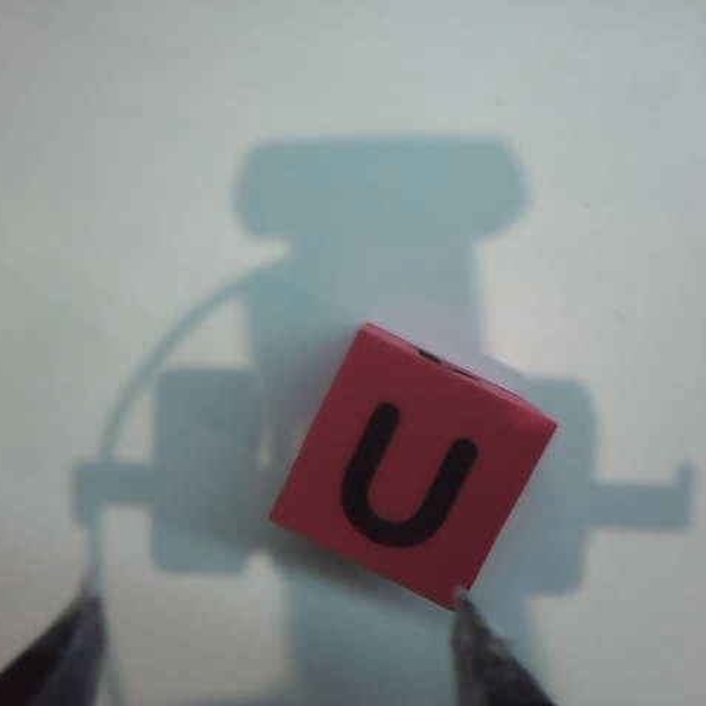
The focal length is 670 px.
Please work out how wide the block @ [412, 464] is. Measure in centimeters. 5.1
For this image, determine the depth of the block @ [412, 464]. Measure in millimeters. 157
